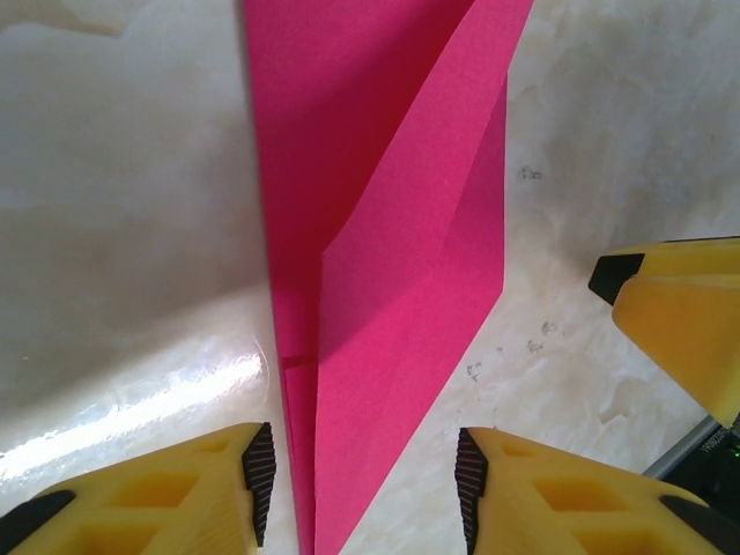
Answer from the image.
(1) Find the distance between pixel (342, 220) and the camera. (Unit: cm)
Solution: approx. 13.1 centimetres
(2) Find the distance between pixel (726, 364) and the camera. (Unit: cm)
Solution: approx. 11.0 centimetres
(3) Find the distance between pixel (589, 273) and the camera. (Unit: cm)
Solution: approx. 21.0 centimetres
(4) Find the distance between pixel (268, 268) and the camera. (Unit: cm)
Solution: approx. 12.5 centimetres
